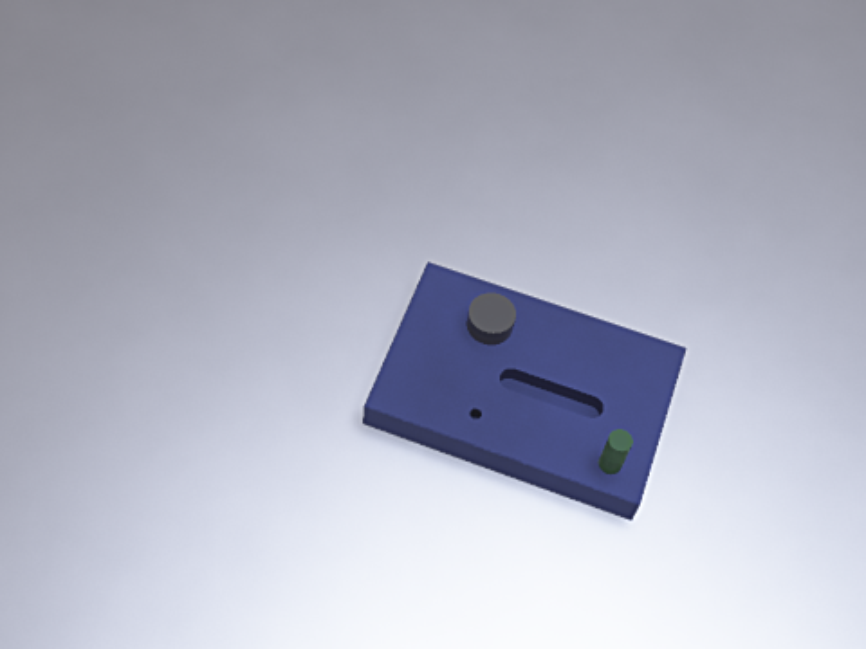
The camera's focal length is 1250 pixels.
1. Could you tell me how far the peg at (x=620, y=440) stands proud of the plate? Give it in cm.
~2.0 cm
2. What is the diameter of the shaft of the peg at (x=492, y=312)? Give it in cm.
~1.8 cm
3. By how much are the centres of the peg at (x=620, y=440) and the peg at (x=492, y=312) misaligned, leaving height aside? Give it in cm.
~7.2 cm
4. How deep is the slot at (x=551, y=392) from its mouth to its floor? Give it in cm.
~0.8 cm
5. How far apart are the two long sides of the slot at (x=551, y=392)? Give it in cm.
~1.0 cm
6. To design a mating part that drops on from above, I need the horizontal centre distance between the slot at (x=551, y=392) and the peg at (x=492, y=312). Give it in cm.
~3.7 cm
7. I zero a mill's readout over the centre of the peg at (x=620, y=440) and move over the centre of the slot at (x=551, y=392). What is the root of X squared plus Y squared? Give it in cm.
~3.5 cm
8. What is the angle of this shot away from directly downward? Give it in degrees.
~32°
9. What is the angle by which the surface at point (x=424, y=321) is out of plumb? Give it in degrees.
~90°
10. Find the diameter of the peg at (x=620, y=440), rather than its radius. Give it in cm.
~0.9 cm
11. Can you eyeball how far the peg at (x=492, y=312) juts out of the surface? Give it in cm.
~0.9 cm
